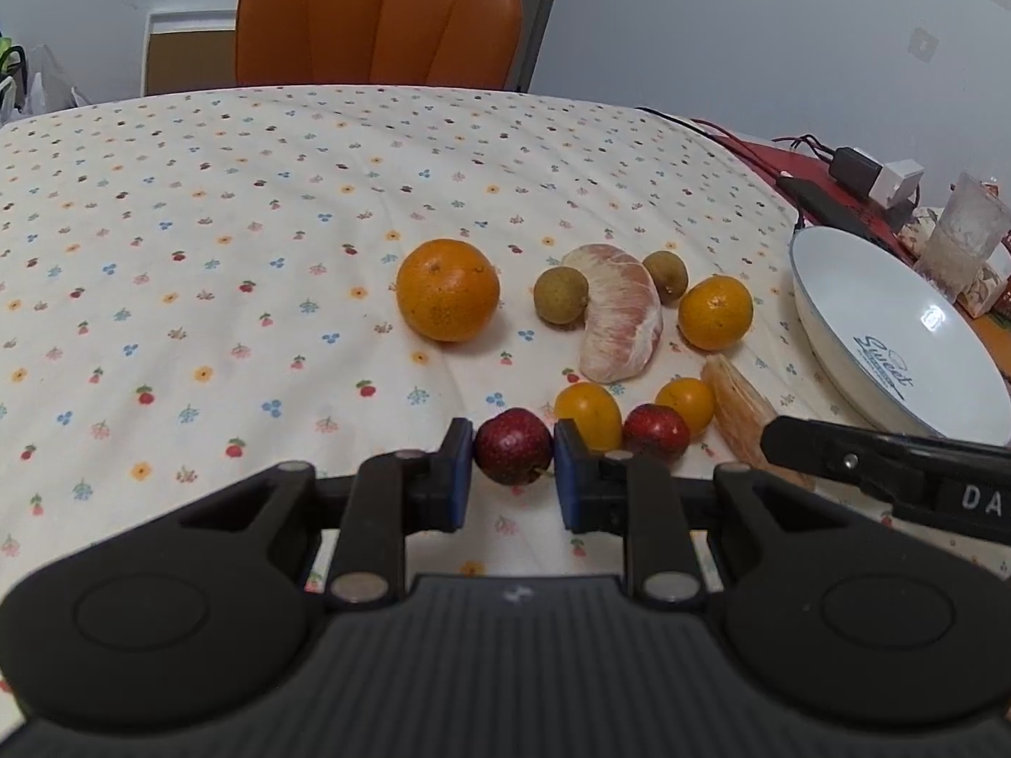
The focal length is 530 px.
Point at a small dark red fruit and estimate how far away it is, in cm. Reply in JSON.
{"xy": [513, 442], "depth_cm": 14.0}
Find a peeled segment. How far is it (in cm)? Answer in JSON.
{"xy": [623, 310], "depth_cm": 24.5}
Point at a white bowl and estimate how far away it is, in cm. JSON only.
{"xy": [902, 356], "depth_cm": 30.6}
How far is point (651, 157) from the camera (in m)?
0.447
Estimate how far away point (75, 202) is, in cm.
22.8
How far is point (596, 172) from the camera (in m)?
0.388
